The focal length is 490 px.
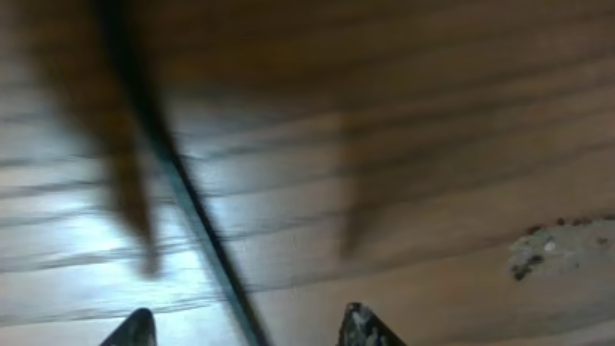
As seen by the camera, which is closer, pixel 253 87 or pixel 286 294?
pixel 253 87

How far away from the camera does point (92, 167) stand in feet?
0.283

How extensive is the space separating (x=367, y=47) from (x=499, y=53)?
0.083ft

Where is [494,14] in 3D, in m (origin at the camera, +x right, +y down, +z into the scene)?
(0.032, -0.028, 0.090)

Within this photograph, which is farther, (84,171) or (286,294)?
(286,294)

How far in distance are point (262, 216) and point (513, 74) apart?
2.17 inches

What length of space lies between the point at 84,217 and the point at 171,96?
0.102 ft

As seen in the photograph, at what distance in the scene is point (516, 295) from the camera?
13.0 cm

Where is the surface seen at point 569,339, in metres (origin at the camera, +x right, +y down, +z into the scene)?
(0.072, 0.046, 0.145)

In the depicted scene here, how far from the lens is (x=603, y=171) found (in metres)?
0.115

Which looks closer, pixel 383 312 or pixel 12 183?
pixel 12 183

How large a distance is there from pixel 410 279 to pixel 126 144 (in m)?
0.073

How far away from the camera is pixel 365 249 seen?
111 millimetres

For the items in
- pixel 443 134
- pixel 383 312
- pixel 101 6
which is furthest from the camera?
pixel 383 312

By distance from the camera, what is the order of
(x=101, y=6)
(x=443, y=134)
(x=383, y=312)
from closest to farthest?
(x=101, y=6) → (x=443, y=134) → (x=383, y=312)

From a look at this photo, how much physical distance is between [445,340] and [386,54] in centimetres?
8.2

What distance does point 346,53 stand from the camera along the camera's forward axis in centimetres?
8.7

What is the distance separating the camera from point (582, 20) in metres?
0.095

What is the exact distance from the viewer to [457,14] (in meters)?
0.089

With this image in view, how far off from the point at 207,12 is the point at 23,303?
0.242 ft

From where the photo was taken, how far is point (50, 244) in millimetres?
92

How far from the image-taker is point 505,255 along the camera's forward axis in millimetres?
122

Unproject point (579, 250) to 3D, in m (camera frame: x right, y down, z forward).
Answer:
(0.065, 0.019, 0.127)
